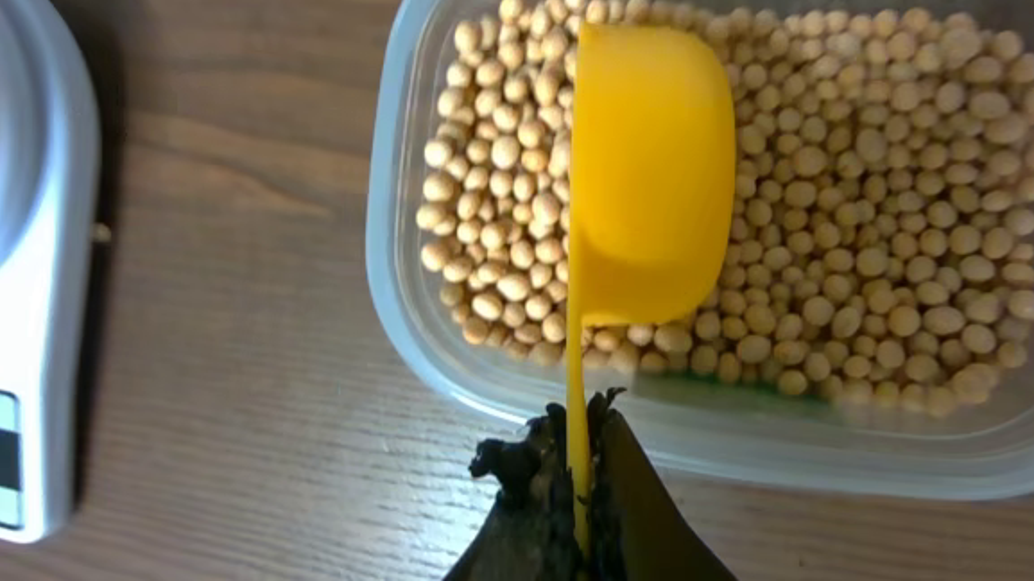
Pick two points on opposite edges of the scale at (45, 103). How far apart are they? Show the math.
Physical size ≈ 20.0 cm
Edges: (48, 2), (48, 533)
Apparent size = 533 − 2 = 531 px
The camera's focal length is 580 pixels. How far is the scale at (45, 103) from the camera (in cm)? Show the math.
Depth = focal length × physical size ÷ apparent size = 580 × 20.0 ÷ 531 = 21.8 cm
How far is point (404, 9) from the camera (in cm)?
12.8
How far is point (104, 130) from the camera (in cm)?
22.7
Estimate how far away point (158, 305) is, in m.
0.22
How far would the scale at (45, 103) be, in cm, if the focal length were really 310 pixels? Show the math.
Depth = focal length × physical size ÷ apparent size = 310 × 20.0 ÷ 531 = 11.7 cm
